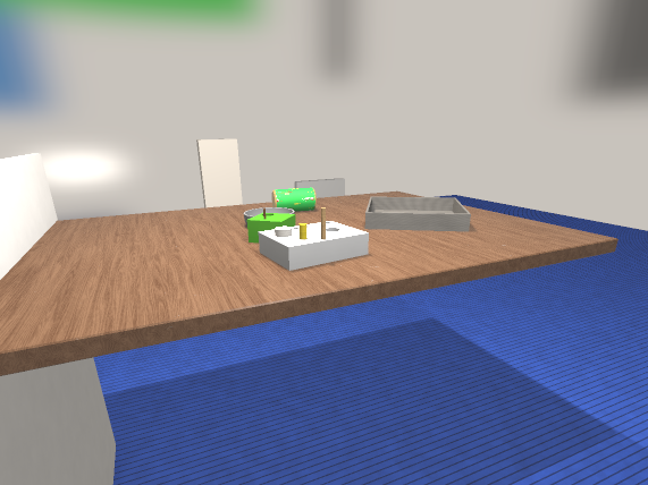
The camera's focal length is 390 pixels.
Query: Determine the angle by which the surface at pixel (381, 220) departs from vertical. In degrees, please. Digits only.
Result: 0
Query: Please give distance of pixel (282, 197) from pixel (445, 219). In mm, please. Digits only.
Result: 456
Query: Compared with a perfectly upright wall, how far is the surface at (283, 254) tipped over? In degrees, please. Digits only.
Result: 0
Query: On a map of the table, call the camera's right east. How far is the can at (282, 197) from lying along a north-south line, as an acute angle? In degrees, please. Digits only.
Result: 75
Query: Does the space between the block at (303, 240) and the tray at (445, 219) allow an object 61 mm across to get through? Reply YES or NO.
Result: YES
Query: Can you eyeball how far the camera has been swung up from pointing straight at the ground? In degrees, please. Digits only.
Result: 75
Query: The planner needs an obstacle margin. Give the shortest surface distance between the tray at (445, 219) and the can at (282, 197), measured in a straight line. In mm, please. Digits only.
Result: 154
